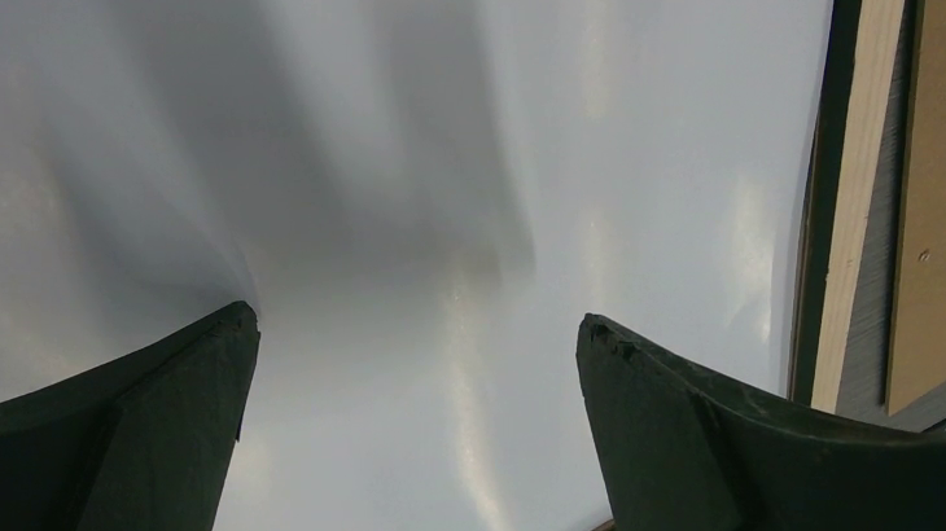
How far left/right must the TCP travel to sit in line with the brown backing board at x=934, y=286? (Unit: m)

right: 0.239

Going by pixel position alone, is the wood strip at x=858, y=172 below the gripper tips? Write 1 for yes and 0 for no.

0

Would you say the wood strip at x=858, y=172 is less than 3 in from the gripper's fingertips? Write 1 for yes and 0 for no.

0

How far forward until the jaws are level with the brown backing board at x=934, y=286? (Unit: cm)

7.0

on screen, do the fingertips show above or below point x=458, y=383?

above

